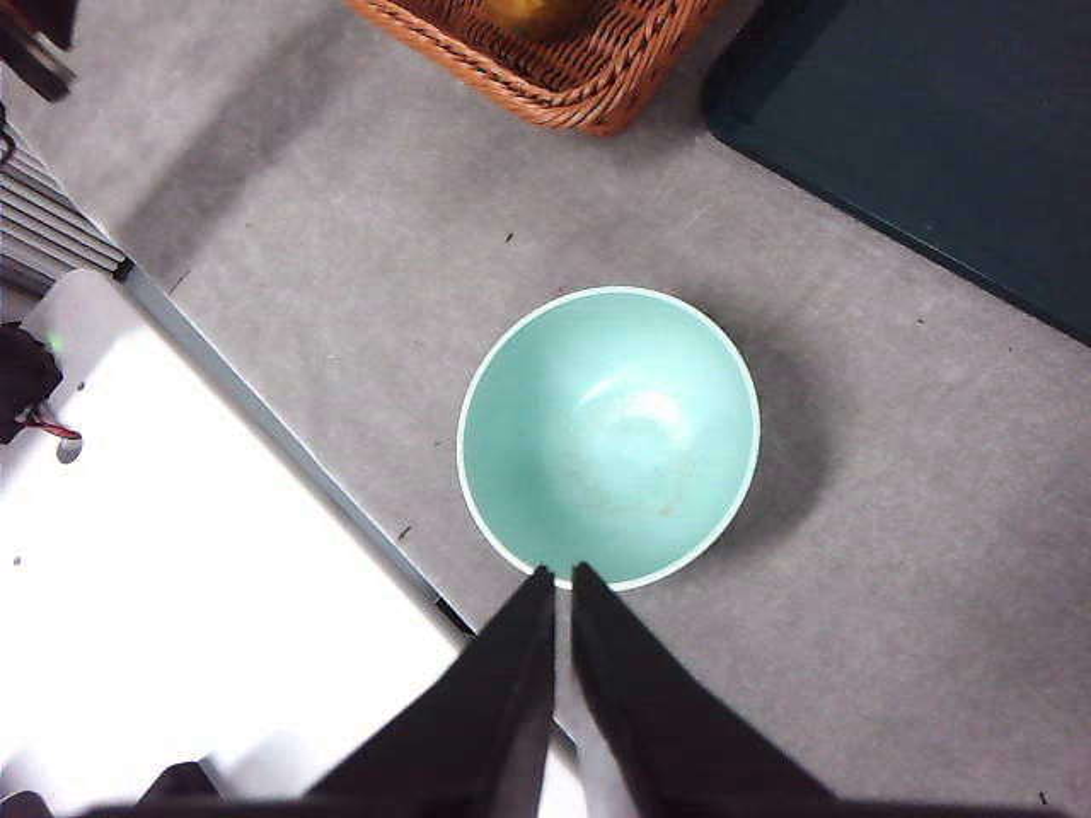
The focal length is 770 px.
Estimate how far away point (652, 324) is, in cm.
32.6
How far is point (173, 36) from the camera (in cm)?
52.7
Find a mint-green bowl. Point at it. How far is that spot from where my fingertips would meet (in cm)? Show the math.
Where the fingertips would meet: pixel (565, 591), depth ≈ 12.3 cm
Mint-green bowl: pixel (607, 425), depth ≈ 35.2 cm
Forward = object depth - fingertip depth = 35.2 - 12.3 = 22.9 cm
Right of the fingertips ≈ 2.1 cm
Down from the fingertips ≈ -2.1 cm
Total distance = sqrt(forward^2 + right^2 + down^2) = sqrt(22.9^2 + 2.1^2 + (-2.1)^2) = 23.1 cm
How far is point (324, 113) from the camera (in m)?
0.463
